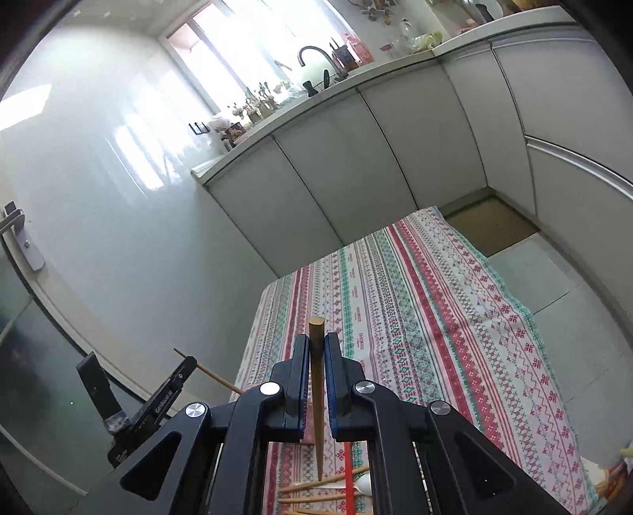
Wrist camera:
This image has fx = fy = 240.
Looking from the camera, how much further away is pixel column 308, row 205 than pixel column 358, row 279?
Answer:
roughly 48.5 centimetres
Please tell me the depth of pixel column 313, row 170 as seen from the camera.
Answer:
roughly 97.3 centimetres
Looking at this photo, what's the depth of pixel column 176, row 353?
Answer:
roughly 60.9 centimetres
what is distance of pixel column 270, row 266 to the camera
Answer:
roughly 129.1 centimetres
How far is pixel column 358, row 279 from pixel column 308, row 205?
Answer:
roughly 60.7 centimetres
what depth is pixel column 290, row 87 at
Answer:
roughly 120.6 centimetres
